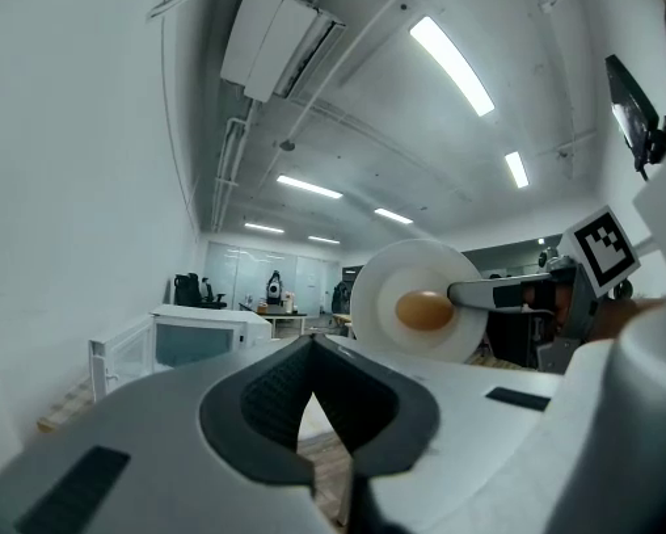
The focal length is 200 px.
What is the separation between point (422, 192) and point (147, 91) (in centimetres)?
499.5

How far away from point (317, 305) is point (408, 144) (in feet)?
15.943

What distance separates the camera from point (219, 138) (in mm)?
2488

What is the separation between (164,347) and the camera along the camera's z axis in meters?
0.569

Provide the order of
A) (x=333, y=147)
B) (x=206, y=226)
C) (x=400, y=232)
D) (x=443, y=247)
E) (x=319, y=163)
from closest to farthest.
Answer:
1. (x=443, y=247)
2. (x=333, y=147)
3. (x=319, y=163)
4. (x=206, y=226)
5. (x=400, y=232)

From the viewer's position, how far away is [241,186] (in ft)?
14.928

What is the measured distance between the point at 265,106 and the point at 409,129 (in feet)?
6.993

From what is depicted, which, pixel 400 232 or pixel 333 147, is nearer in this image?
pixel 333 147

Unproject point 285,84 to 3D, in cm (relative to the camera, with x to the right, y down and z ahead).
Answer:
(-38.8, -163.3, 130.6)

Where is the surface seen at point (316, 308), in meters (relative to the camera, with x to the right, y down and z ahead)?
(-0.489, 1.301, 6.078)

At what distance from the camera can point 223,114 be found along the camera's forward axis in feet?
6.803

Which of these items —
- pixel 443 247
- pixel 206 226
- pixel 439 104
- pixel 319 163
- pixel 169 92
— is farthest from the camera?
pixel 206 226

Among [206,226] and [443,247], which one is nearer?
[443,247]

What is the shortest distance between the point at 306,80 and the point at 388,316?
2.044m

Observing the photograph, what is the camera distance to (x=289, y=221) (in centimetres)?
604.1

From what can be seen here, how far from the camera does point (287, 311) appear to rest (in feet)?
9.670

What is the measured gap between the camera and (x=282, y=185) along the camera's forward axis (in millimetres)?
4468

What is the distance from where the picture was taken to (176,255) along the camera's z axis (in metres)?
2.188

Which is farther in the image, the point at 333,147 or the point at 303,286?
the point at 303,286

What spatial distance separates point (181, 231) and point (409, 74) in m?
3.504

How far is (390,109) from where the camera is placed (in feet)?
6.916

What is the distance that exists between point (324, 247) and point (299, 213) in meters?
1.377

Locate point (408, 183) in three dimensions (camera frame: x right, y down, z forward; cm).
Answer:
(169.4, -179.9, 402.7)
